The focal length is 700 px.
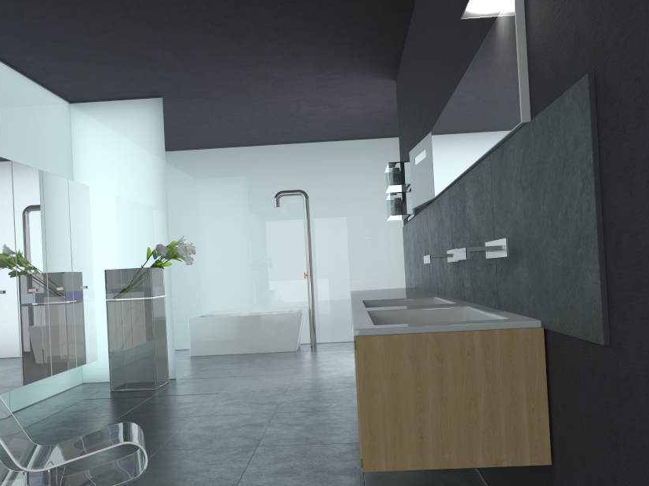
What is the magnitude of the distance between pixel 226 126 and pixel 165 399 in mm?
5215

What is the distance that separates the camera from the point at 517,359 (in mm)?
2686

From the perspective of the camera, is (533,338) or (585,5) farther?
(533,338)

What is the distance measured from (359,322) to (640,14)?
173 cm

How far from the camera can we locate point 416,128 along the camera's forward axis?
702 cm

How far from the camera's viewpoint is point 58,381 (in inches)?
333

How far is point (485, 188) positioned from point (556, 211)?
4.00 feet

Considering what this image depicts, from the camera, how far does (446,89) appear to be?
4.94 m

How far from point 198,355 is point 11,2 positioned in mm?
7070

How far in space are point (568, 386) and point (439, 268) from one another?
10.4ft

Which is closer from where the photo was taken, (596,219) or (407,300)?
(596,219)

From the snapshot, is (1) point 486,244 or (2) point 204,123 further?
(2) point 204,123

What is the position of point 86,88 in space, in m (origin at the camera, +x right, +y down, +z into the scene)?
(-2.99, -1.94, 8.76)

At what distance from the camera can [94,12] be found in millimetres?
6366

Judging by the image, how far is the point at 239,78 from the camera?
8.72 metres

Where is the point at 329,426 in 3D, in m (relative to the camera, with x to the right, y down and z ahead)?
(0.04, 1.57, 5.88)

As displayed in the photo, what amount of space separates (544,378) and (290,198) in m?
10.6

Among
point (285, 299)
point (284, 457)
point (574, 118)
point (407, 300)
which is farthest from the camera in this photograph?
point (285, 299)

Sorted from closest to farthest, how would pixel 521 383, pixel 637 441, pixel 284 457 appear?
pixel 637 441 < pixel 521 383 < pixel 284 457

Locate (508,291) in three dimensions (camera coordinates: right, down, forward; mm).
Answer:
(849, 227, 3212)

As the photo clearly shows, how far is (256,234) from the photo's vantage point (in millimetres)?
13077

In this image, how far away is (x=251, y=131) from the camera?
11879 mm

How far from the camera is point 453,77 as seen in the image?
4.58 meters
